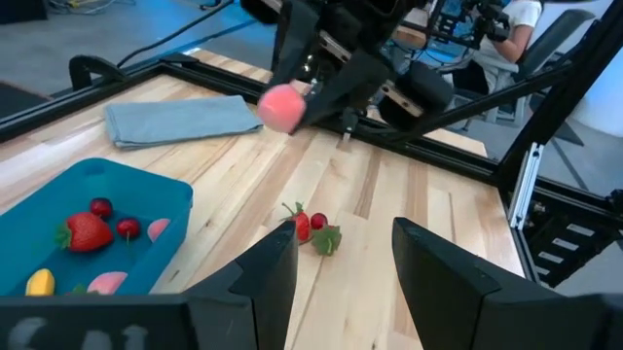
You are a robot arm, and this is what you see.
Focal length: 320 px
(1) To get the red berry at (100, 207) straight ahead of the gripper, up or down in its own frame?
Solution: To aim directly at the red berry at (100, 207), the end effector must shift, in its own frame, down.
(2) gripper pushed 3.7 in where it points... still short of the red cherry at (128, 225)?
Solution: Yep
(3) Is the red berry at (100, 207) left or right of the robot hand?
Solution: Going by the photo, left.
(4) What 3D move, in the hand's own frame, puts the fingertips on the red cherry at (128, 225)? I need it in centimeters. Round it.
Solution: You'd move 21 cm to the left, 11 cm down and 20 cm forward.
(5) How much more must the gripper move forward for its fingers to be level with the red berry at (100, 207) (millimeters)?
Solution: Roughly 216 mm.
